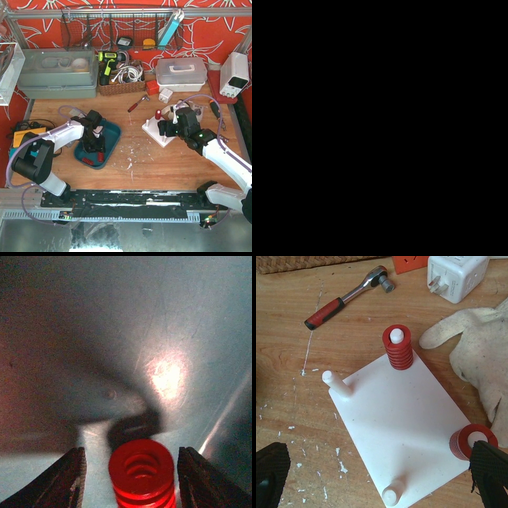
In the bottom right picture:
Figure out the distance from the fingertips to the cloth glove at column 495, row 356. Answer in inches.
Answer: around 7.6 inches
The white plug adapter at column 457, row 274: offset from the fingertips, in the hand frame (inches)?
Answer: 3.6 inches to the right, 3.0 inches up and 8.1 inches forward
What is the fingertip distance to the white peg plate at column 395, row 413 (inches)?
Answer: around 5.5 inches
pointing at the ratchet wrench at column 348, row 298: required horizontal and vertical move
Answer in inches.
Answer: 2.0 inches to the left and 1.8 inches up
